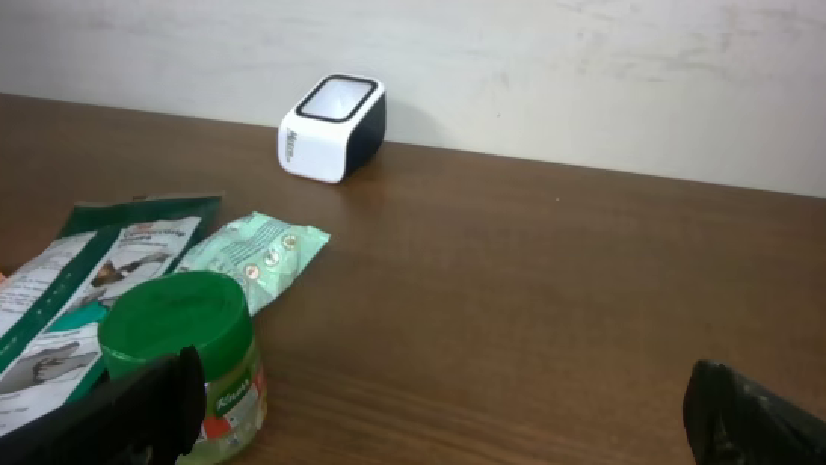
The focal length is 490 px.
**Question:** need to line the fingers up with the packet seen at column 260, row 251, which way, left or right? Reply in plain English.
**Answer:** Measured against the claw, the packet seen at column 260, row 251 lies left.

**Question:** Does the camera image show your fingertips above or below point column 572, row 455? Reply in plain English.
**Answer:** The fingertips appear above point column 572, row 455 in the camera image.

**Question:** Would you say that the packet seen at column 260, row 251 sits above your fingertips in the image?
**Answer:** Yes.

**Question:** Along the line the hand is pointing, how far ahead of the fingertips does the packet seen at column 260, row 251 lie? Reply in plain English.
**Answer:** Projected onto the approach axis, the distance from the fingertips to the packet seen at column 260, row 251 comes to 9.2 in.

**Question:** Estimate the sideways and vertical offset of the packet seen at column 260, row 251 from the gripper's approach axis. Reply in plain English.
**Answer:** The sideways and vertical offset from the gripper's axis to the packet seen at column 260, row 251 is 4.9 in to the left and 4.1 in down.

